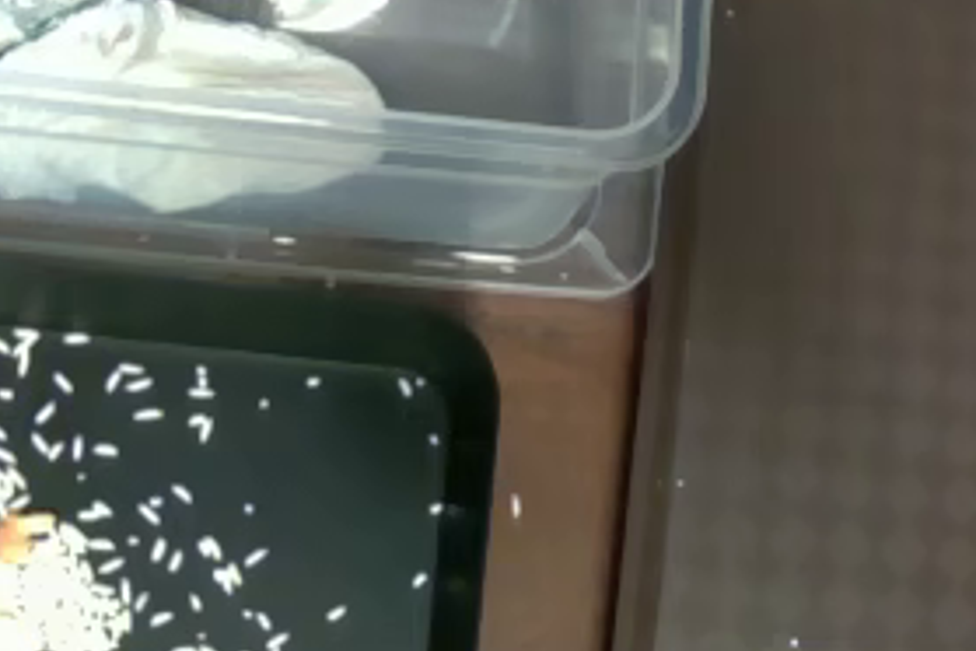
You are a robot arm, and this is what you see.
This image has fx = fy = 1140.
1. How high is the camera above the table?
The camera is at 0.319 metres.
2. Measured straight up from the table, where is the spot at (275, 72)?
It's 0.025 metres up.
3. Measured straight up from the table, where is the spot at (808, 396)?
It's 0.000 metres up.
